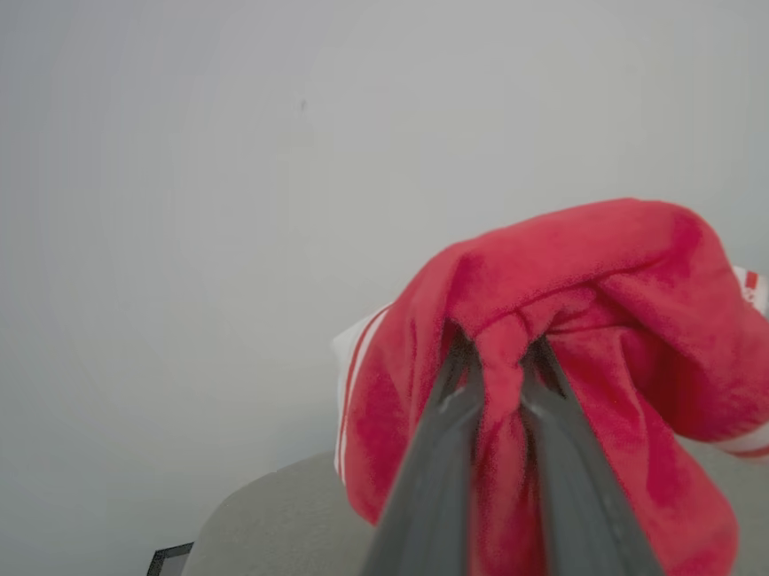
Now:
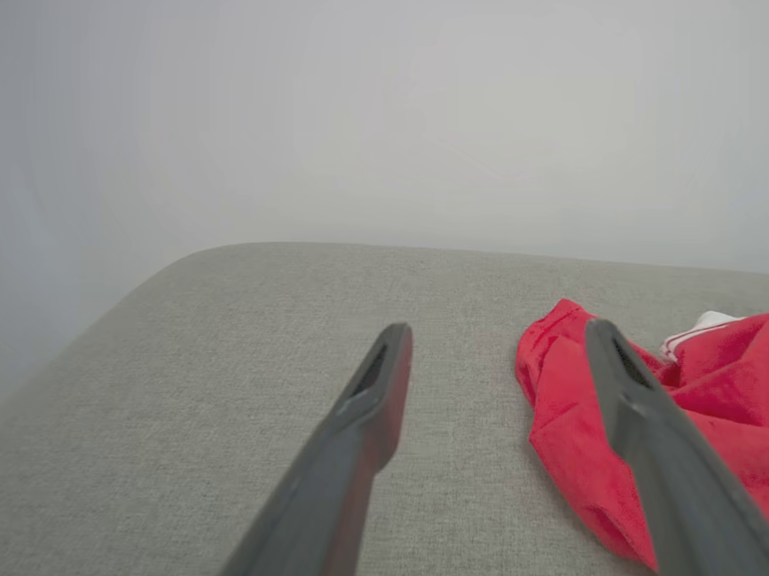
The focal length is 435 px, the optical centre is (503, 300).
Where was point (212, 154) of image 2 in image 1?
[187, 381]
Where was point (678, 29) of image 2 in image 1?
[617, 130]
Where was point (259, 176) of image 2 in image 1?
[240, 385]
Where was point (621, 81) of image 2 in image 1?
[572, 196]
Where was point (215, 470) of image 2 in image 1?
out of view
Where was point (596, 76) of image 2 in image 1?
[544, 200]
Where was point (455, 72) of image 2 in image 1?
[399, 244]
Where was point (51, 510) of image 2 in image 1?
out of view
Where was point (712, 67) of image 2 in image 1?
[663, 151]
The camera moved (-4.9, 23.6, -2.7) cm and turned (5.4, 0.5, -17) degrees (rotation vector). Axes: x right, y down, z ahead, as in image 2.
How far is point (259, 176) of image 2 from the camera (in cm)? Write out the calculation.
In image 1: (240, 385)
Lens distortion: small
Corrected for the turn = (240, 385) rotated by (-5.4, -0.5, 17) degrees = (211, 345)
Disparity in y = 345 − 176 = 169 px
Pixels from centre = 345 − 300 = 45 px
Depth = (focal length × move down − pixels from centre × move ahead) / disparity = (435 × 23.6 − 45 × (-2.7)) / 169 = (10266 − (-121.5)) / 169 = 10387.5 / 169 = 61.5 cm
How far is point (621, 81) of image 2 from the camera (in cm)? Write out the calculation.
In image 1: (572, 196)
Lens distortion: small
Corrected for the turn = (572, 196) rotated by (-5.4, -0.5, 17) degrees = (588, 262)
Disparity in y = 262 − 81 = 181 px
Pixels from centre = 262 − 300 = -38 px
Depth = (focal length × move down − pixels from centre × move ahead) / disparity = (435 × 23.6 − (-38) × (-2.7)) / 181 = (10266 − 102.6) / 181 = 10163.4 / 181 = 56.2 cm
